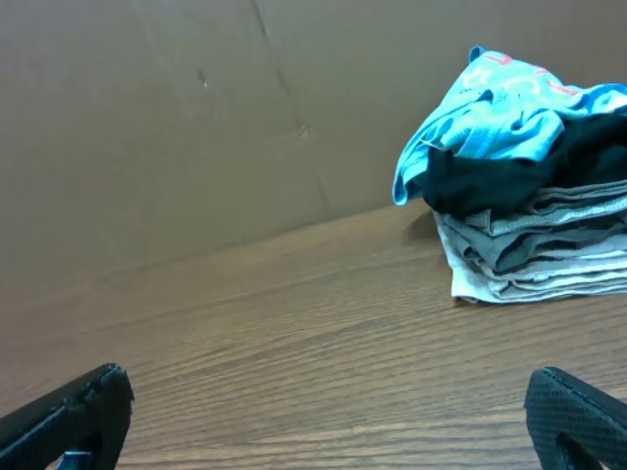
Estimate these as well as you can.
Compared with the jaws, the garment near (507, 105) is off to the right.
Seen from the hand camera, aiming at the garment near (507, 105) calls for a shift up.
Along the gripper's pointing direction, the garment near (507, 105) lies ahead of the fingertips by 0.306 m.
